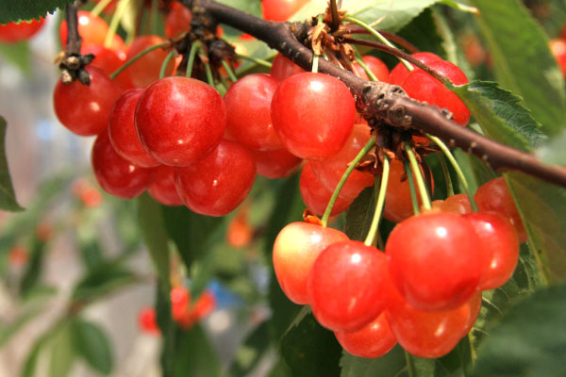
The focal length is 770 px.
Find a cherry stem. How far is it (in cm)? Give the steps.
Location: (378, 203)
Edge pixels: (370, 245), (388, 157)
Span in pixels = √((388 − 370)² + (245 − 157)²) = 90 px
Physical span ≈ 2.4 cm
Depth = focal length × physical span ÷ span in pixels = 770 × 2.4 ÷ 90 = 20.5 cm
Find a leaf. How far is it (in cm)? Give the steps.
Location: (92, 345)
Edge pixels: (76, 319), (109, 371)
Span in pixels = √((109 − 76)² + (371 − 319)²) = 62 px
Physical span ≈ 5.6 cm
Depth = focal length × physical span ÷ span in pixels = 770 × 5.6 ÷ 62 = 69.5 cm
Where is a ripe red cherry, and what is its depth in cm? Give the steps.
Location: (435, 260)
Edge pixels: (407, 220), (464, 302)
Span in pixels = √((464 − 407)² + (302 − 220)²) = 100 px
Physical span ≈ 2.4 cm
Depth = focal length × physical span ÷ span in pixels = 770 × 2.4 ÷ 100 = 18.5 cm
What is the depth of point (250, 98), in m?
0.25
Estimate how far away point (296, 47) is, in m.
0.26
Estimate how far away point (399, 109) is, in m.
0.21
